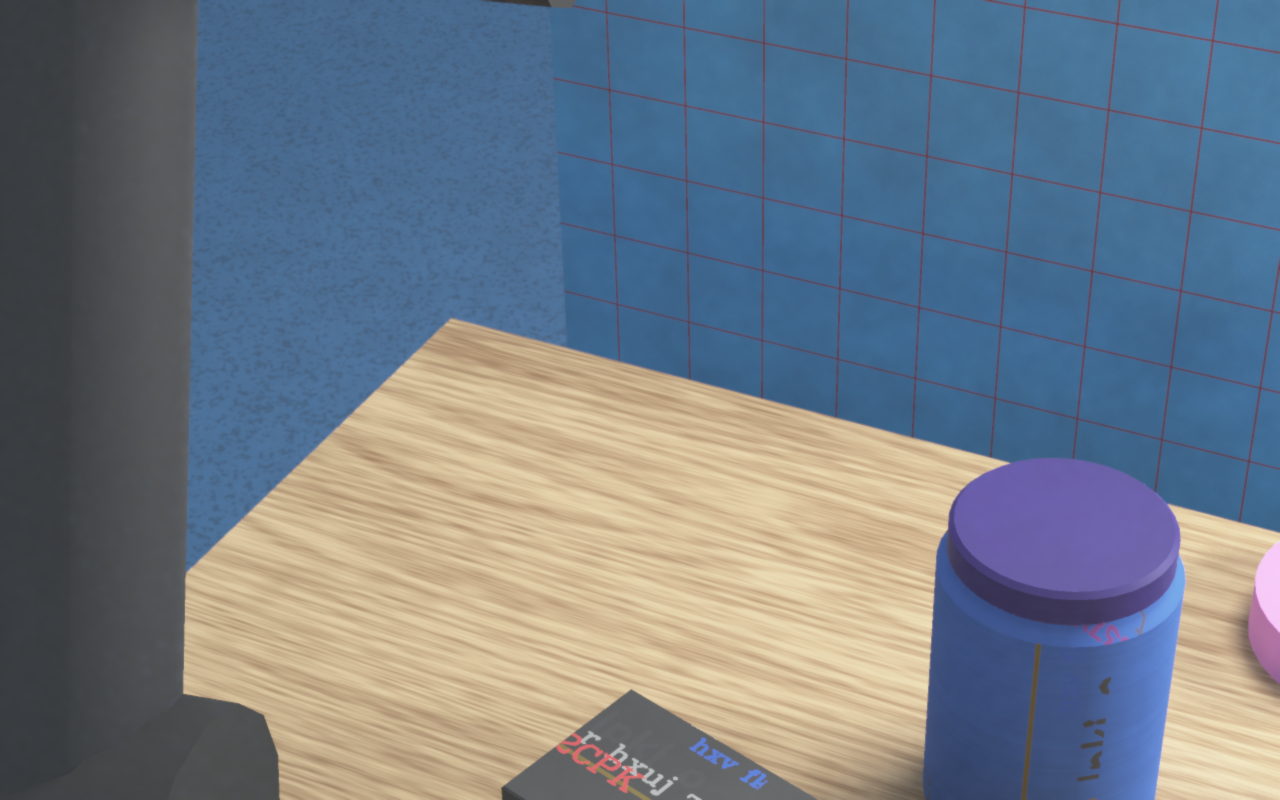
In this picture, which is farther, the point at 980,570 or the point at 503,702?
the point at 503,702

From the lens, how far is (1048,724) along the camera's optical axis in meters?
0.808

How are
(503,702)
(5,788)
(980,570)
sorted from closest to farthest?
(5,788) < (980,570) < (503,702)

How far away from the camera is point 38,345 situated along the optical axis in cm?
59.9

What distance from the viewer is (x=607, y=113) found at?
4.085 feet

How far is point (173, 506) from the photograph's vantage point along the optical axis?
2.092 feet

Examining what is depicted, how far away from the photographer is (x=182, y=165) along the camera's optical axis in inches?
24.25

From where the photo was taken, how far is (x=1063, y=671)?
2.604 feet

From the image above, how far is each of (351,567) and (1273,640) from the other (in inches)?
15.56

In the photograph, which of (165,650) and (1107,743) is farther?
(1107,743)

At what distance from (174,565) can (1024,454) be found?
0.683m

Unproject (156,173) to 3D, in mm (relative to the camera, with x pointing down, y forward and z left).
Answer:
(-60, 605, 127)

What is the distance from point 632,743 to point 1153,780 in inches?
7.80

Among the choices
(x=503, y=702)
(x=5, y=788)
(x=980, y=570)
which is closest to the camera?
(x=5, y=788)

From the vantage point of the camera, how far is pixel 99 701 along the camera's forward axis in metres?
0.630

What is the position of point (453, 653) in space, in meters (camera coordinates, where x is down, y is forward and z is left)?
(0.107, 0.967, 0.079)

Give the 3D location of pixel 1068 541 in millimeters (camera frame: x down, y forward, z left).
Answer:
(50, 803, -150)

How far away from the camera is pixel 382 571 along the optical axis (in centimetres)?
101.4

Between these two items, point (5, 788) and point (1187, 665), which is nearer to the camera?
point (5, 788)

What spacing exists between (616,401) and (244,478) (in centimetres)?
131.9

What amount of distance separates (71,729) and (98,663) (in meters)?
0.020

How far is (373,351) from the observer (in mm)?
2565

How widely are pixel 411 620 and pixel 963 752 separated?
0.868ft
